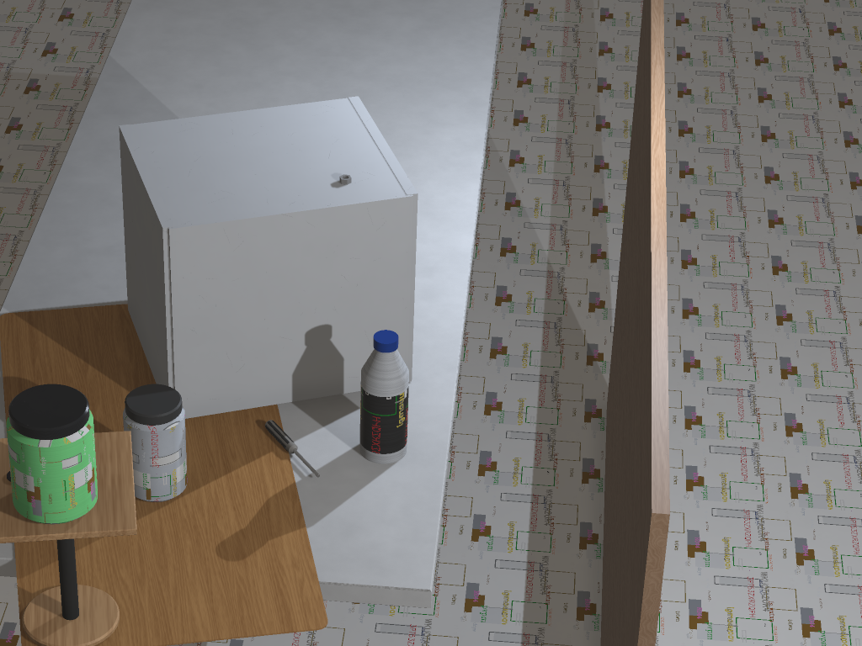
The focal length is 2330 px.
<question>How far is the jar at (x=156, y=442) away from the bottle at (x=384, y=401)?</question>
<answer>0.28 m</answer>
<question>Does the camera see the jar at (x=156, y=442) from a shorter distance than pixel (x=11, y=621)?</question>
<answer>yes</answer>
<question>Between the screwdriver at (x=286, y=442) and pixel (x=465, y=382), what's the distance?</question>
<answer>1.65 m</answer>
